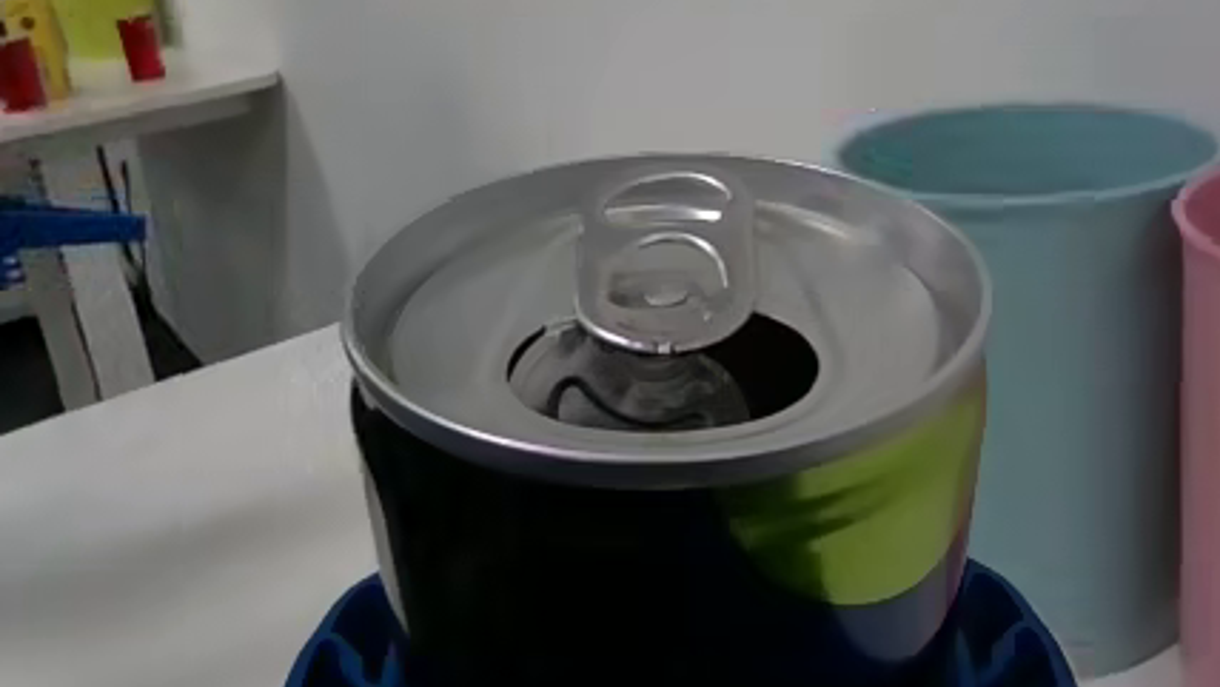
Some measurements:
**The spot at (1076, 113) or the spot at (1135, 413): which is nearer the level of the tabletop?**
the spot at (1135, 413)

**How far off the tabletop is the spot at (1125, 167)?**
194 mm

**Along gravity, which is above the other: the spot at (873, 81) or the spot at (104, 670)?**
the spot at (873, 81)

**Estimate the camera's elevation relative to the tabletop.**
356 mm

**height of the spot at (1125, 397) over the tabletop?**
137 mm

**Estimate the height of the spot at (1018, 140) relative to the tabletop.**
204 mm

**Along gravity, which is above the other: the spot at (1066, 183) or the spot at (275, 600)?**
the spot at (1066, 183)

